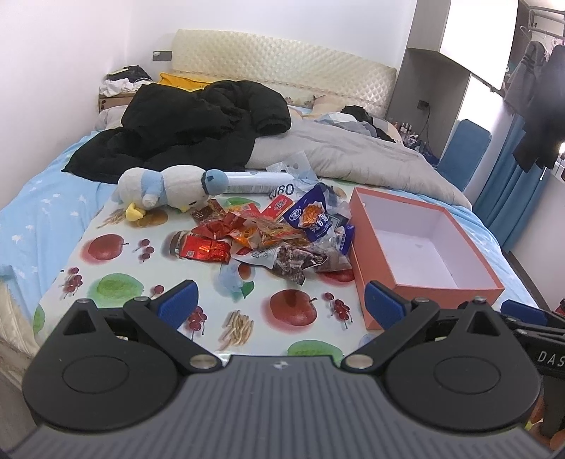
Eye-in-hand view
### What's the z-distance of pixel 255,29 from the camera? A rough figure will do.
165 cm

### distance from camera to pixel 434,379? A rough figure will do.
5 cm

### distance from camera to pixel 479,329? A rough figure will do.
7 cm

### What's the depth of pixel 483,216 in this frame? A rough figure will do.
203 cm

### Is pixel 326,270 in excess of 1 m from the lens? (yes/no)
no

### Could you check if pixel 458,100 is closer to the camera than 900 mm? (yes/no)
no

